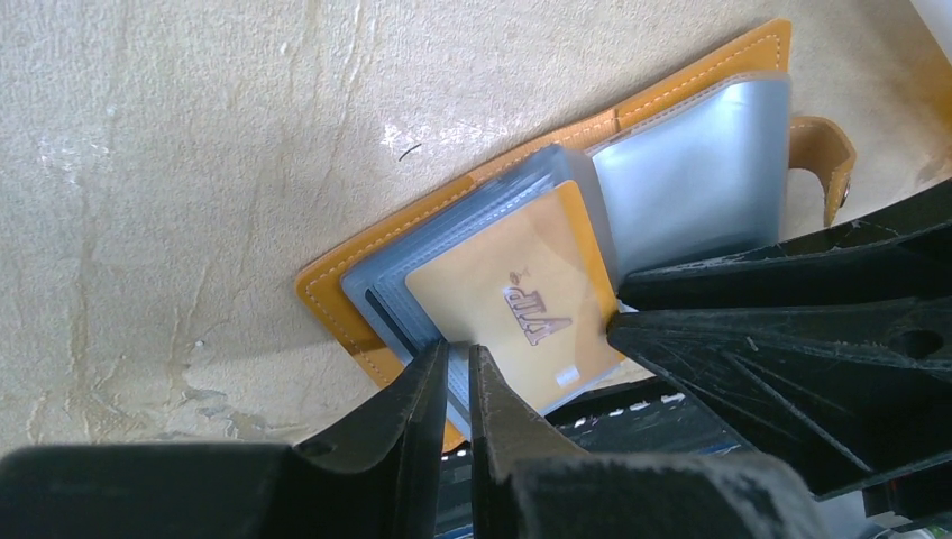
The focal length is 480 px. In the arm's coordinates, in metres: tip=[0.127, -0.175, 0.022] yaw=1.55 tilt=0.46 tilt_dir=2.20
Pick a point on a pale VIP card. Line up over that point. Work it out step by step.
Pale VIP card: at (513, 294)
Where the gripper would land: (440, 320)
Offset right in the picture ≈ 0.018 m
Offset up in the picture ≈ 0.017 m
Picture right, in the arm's axes = (cos(yaw), sin(yaw)) = (cos(1.55), sin(1.55)) = (0.021, 1.000)
Picture up, in the arm's axes = (-sin(yaw), cos(yaw)) = (-1.000, 0.021)
Move = offset right * picture right + offset up * picture up = 0.018 * (0.021, 1.000) + 0.017 * (-1.000, 0.021) = (-0.017, 0.018) m
Target = tip + move = (0.127, -0.175) + (-0.017, 0.018) = (0.110, -0.157) m
Length of the move = sqrt((-0.017)^2 + 0.018^2) = 0.025 m
Lined up before the move (within 0.02 m)? 0.025 >= 0.02, so no
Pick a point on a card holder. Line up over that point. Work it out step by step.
Card holder: at (758, 51)
Where the gripper would land: (440, 320)
Offset right in the picture ≈ 0.098 m
Offset up in the picture ≈ 0.081 m
Picture right, in the arm's axes = (cos(yaw), sin(yaw)) = (cos(1.55), sin(1.55)) = (0.021, 1.000)
Picture up, in the arm's axes = (-sin(yaw), cos(yaw)) = (-1.000, 0.021)
Move = offset right * picture right + offset up * picture up = 0.098 * (0.021, 1.000) + 0.081 * (-1.000, 0.021) = (-0.079, 0.100) m
Target = tip + move = (0.127, -0.175) + (-0.079, 0.100) = (0.048, -0.075) m
Length of the move = sqrt((-0.079)^2 + 0.100^2) = 0.127 m
Lined up before the move (within 0.02 m)? 0.127 >= 0.02, so no
